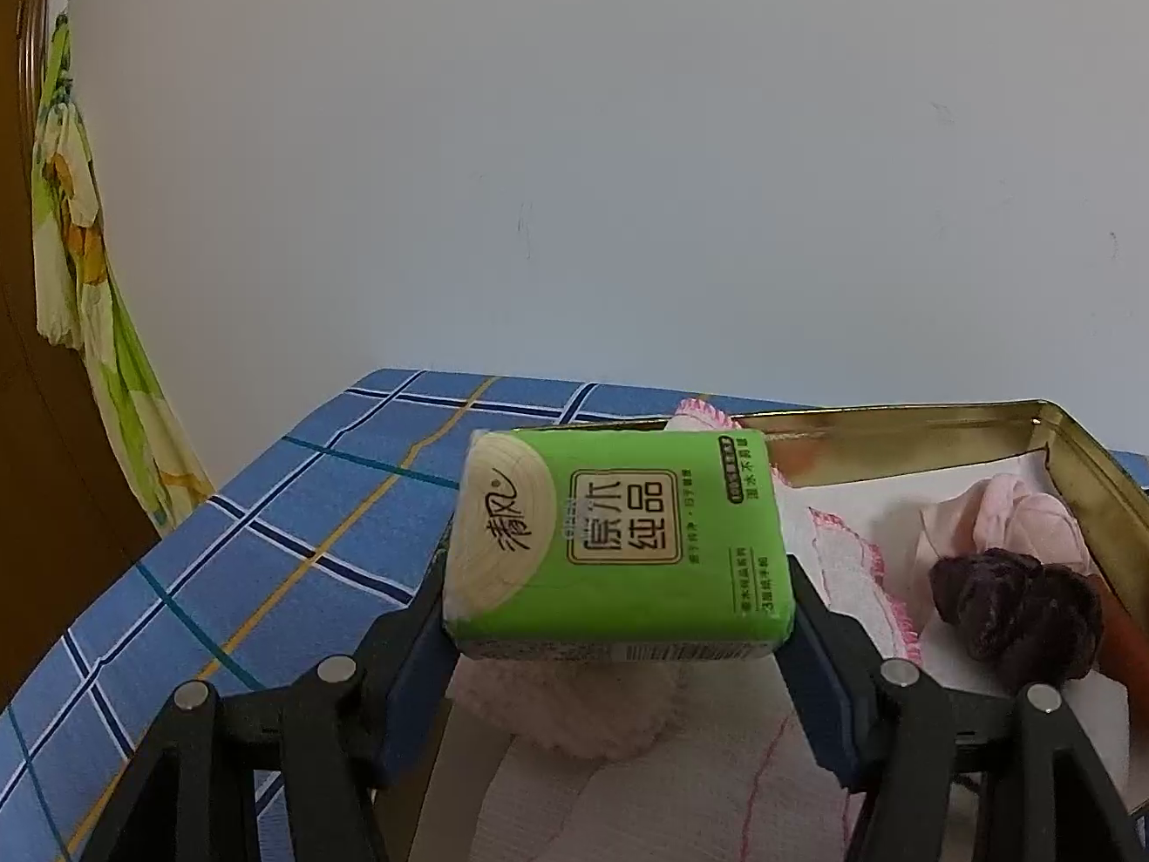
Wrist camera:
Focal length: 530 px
### Where the blue checked cloth at <276, 576> currently is, that's where the green tissue pack at <591, 545> should go; what's the move in the camera's left/right, up/down and forward/back directions?
left 6.7 inches / down 2.3 inches / forward 5.3 inches

### The blue checked cloth at <276, 576> is the destination. Which way should the pale pink cloth at <998, 513> be pushed: left or right?
left

### Which is true of the green tissue pack compared with the pale pink cloth at <998, 513>: it is farther from the camera, or it is closer to the camera?
closer

